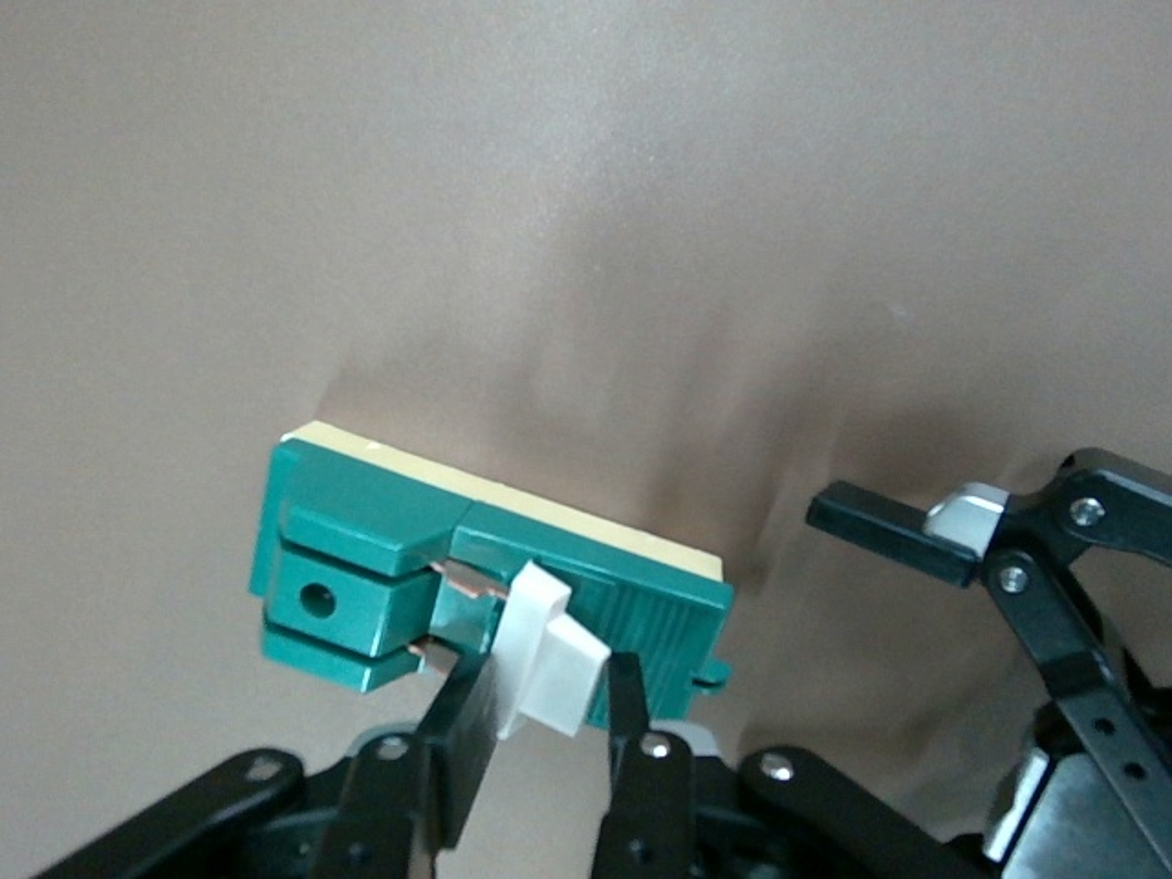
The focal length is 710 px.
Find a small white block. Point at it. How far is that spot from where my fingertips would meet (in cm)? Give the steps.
Where the fingertips would meet: at (543, 700), depth ≈ 16.4 cm
Small white block: at (552, 660), depth ≈ 15.8 cm
Ahead = object depth − fingertip depth = 15.8 − 16.4 = -0.6 cm
Right of the fingertips ≈ 0.2 cm
Down from the fingertips ≈ -1.1 cm
Total distance = √(ahead² + right² + down²) = √((-0.6)² + 0.2² + (-1.1)²) = 1.3 cm
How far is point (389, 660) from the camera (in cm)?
16.2
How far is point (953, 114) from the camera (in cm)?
15.3
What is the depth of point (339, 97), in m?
0.17
